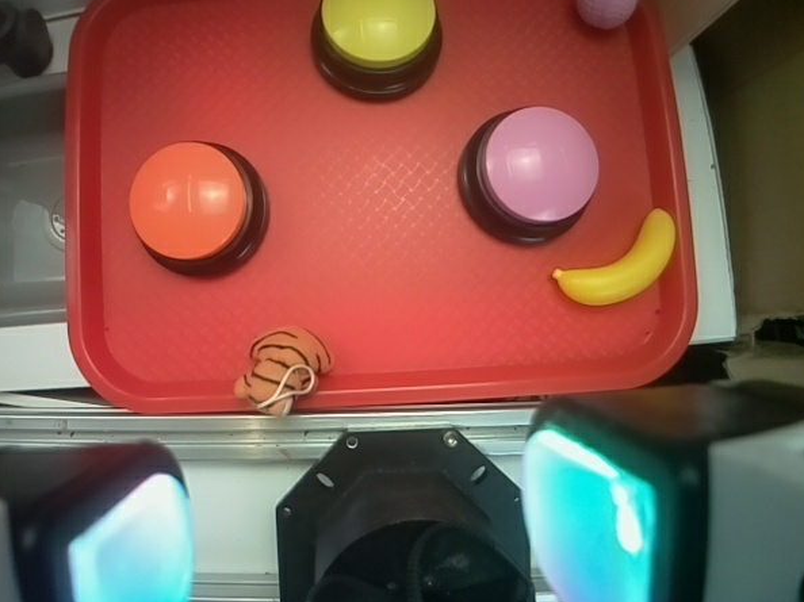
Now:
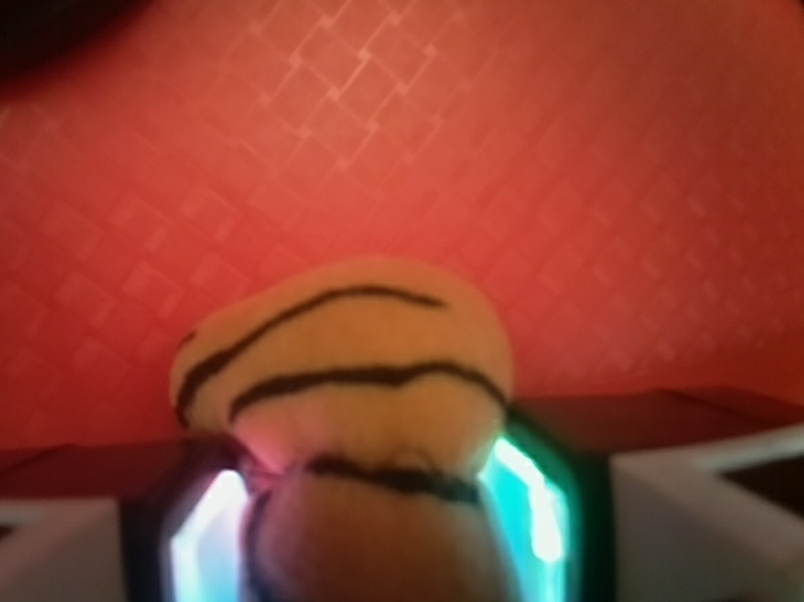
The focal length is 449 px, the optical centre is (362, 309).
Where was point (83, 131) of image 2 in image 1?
[229, 291]
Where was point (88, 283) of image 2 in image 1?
[225, 328]
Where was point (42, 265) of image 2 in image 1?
[214, 323]
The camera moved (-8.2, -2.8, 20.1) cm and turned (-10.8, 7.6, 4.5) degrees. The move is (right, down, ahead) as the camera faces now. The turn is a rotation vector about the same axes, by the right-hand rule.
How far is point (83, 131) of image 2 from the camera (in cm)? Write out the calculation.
Match in image 1: (229, 291)
Lens distortion: too large to triangulate
Estimated depth: about 6.8 cm
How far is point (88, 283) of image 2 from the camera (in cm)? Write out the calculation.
Match in image 1: (225, 328)
Lens distortion: too large to triangulate
Estimated depth: about 7.2 cm
